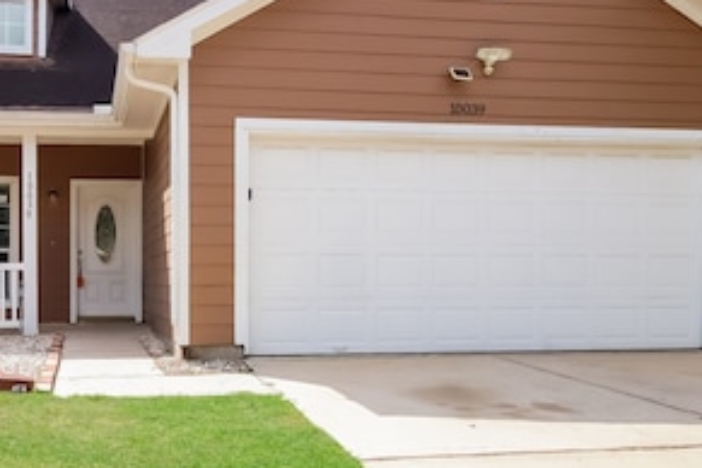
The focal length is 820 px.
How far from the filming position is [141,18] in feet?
43.2

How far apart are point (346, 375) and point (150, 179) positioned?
5.00m

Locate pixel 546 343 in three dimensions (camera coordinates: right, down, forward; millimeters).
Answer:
(1927, 1147, 8813)

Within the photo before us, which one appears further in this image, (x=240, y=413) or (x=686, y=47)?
(x=686, y=47)

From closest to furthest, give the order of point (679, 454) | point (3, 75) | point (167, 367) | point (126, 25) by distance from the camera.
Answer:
point (679, 454)
point (167, 367)
point (3, 75)
point (126, 25)

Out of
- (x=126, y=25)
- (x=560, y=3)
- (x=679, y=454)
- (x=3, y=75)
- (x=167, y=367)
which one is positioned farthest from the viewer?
(x=126, y=25)

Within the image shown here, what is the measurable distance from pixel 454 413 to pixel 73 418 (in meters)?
2.46

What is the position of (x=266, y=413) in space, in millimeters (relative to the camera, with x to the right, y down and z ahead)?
(-540, 1147, 5126)

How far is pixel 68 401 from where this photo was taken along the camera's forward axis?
5.27 metres

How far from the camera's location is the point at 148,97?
8.69 metres

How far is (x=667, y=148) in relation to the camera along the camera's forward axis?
936cm

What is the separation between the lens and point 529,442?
4.74 meters

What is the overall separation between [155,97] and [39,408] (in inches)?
178

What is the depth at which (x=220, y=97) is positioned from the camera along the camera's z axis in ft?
25.3

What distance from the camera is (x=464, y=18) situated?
28.5 ft

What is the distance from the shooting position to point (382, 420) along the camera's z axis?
201 inches

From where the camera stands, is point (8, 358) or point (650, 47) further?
point (650, 47)

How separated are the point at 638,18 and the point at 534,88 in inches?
53.0

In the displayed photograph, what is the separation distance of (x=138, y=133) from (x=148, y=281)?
1.98 metres

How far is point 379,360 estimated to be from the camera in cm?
778

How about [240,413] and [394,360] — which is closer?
[240,413]

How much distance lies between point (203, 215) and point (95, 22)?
6685 mm

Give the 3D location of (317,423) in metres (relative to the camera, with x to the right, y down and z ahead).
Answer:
(-0.21, 1.16, 4.96)
